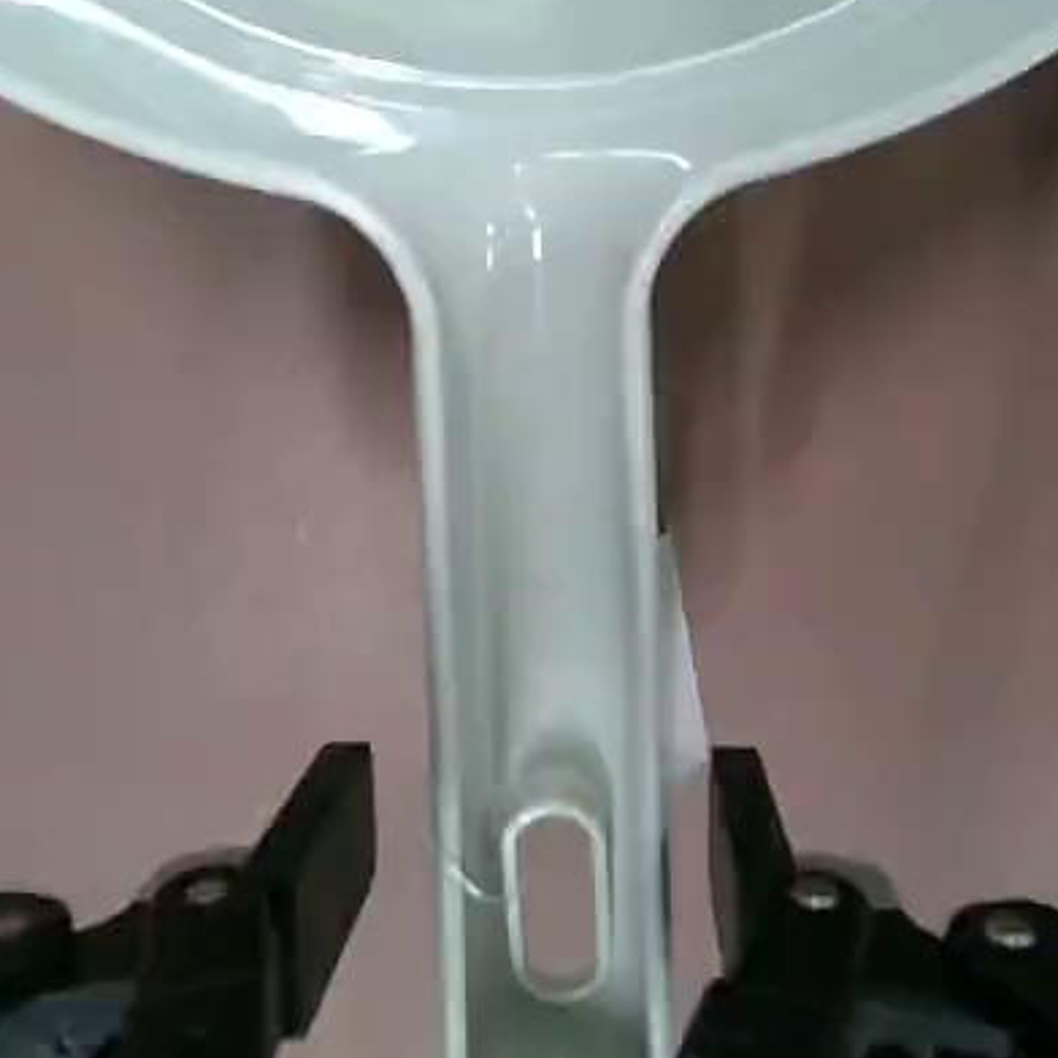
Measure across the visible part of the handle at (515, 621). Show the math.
Actual span: about 2.8 cm
Edge pixels: (431, 621), (653, 621)
Span in pixels = 653 - 431 = 222 px
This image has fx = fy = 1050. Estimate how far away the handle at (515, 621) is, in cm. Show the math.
Distance from the camera = focal length * actual span / span in pixels = 1050 * 2.8 / 222 = 13.2 cm
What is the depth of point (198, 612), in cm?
21.5
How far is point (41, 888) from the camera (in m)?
0.237
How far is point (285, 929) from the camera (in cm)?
11.0
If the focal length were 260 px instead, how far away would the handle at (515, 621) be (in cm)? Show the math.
Distance from the camera = focal length * actual span / span in pixels = 260 * 2.8 / 222 = 3.3 cm
